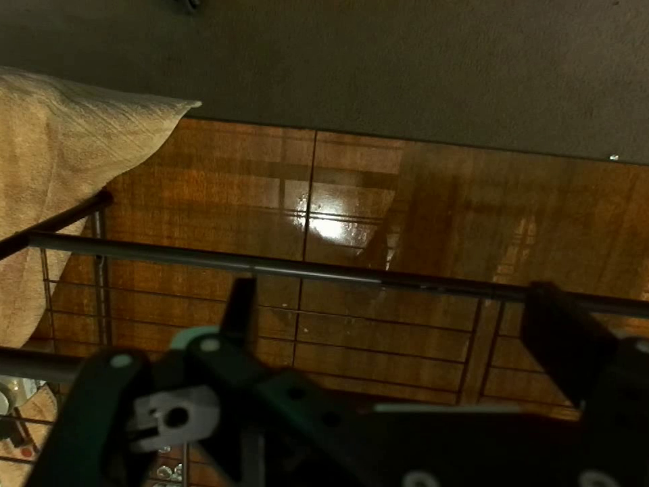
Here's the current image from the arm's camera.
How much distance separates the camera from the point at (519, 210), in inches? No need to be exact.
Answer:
Approximately 21 inches
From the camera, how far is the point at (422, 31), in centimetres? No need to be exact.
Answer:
Approximately 48 centimetres
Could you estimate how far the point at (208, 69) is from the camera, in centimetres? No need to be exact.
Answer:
Approximately 50 centimetres
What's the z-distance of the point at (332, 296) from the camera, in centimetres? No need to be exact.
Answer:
Approximately 57 centimetres
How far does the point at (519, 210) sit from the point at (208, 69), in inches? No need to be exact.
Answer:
Approximately 14 inches
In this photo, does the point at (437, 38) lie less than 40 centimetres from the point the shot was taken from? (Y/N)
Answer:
N
